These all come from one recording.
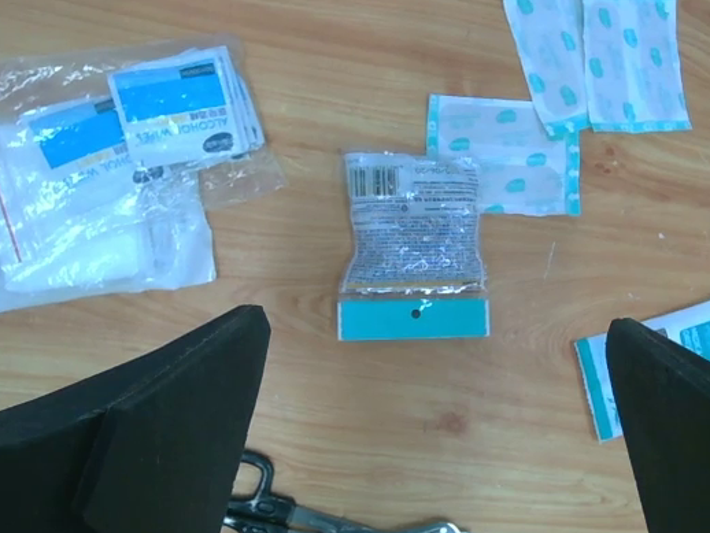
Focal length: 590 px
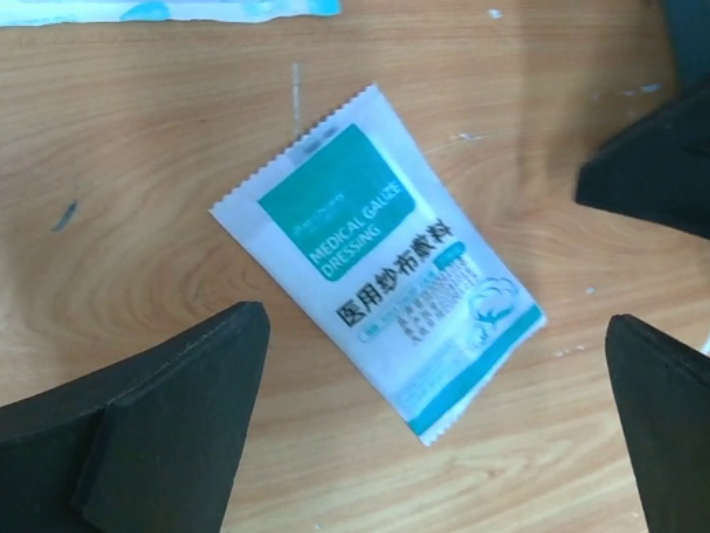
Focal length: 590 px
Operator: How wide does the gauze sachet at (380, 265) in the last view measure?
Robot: 56 millimetres
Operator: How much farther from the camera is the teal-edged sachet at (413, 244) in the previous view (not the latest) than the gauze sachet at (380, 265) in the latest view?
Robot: 125 millimetres
